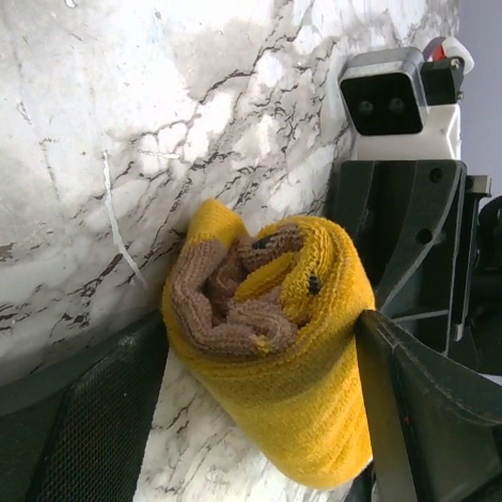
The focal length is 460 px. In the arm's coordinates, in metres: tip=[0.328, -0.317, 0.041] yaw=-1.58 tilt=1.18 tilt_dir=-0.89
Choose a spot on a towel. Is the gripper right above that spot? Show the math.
Towel: at (267, 294)
Where the gripper would land: (185, 304)
Gap right in the picture ≈ -0.004 m
Gap up in the picture ≈ 0.010 m
Picture right, in the arm's axes = (cos(yaw), sin(yaw)) = (cos(-1.58), sin(-1.58)) = (-0.009, -1.000)
Picture up, in the arm's axes = (-sin(yaw), cos(yaw)) = (1.000, -0.009)
Move = gap right × picture right + gap up × picture up = -0.004 × (-0.009, -1.000) + 0.010 × (1.000, -0.009) = (0.010, 0.004) m
Target = tip + move = (0.328, -0.317) + (0.010, 0.004) = (0.338, -0.313) m
Length of the move = √(0.010² + 0.004²) = 0.011 m
Lined up (within 0.02 m)? 0.011 < 0.02, so yes
